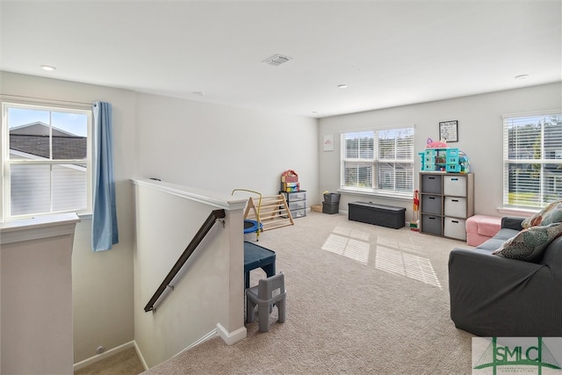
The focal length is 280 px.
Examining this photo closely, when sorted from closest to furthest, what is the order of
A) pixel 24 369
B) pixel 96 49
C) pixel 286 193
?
1. pixel 24 369
2. pixel 96 49
3. pixel 286 193

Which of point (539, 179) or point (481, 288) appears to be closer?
point (481, 288)

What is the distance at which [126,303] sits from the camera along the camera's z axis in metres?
4.29

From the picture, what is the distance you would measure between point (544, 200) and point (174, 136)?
603cm

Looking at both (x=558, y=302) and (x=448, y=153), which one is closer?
(x=558, y=302)

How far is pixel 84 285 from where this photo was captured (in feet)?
12.9

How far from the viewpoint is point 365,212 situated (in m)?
5.98

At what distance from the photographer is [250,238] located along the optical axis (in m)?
5.04

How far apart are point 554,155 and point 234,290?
4.99m

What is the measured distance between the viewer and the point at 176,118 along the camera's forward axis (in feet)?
16.0

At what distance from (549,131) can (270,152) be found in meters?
4.82

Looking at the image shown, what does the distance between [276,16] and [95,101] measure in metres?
3.20

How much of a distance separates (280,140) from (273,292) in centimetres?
477

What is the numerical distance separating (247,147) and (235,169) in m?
0.57

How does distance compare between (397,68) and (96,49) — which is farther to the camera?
(397,68)

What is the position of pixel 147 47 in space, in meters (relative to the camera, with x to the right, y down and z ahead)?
(-1.29, -1.36, 2.69)

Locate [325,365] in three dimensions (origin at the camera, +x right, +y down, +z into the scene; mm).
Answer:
(297, 1192, 1846)

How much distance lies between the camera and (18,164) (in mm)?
3514

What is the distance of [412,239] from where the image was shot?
4.80 metres

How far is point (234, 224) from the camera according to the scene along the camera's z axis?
6.63 ft

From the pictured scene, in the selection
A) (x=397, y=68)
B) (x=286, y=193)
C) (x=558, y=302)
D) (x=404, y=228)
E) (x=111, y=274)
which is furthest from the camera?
(x=286, y=193)

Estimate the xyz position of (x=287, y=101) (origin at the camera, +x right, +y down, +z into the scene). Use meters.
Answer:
(0.12, -1.63, 5.22)

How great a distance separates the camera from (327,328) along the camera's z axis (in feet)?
7.46
